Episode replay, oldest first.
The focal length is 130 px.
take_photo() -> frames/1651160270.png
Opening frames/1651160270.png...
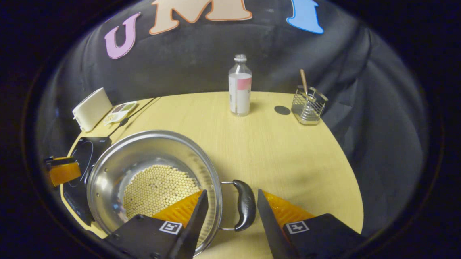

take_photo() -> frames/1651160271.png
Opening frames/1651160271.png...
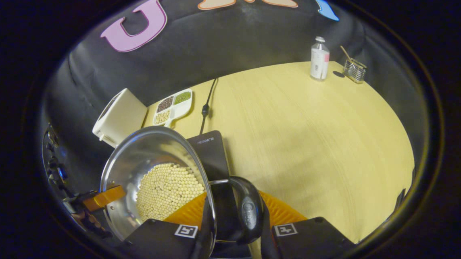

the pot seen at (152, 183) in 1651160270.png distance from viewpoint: 20.8 cm.
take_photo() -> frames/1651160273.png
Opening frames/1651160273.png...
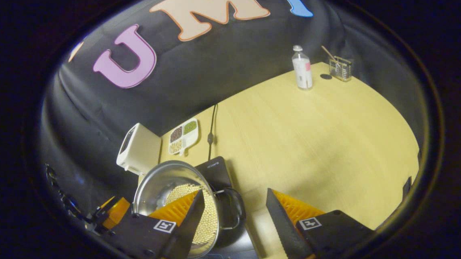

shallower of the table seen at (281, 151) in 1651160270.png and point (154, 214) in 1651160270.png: Point (154, 214) in 1651160270.png.
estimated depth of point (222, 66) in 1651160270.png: 42.6 cm.
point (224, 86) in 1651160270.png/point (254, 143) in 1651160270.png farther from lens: Point (224, 86) in 1651160270.png.
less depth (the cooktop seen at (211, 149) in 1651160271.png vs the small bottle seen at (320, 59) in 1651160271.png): The cooktop.
